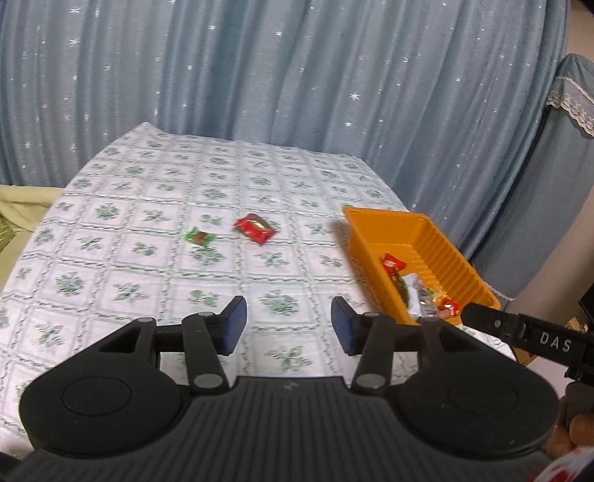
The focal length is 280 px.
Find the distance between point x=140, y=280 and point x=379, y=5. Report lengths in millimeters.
around 995 mm
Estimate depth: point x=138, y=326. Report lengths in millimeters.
around 84 mm
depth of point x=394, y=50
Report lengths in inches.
around 28.7 in
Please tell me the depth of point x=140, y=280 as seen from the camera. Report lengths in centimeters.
around 34.0 cm
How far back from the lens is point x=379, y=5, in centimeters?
around 63.4 cm
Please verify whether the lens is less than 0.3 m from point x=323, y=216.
no
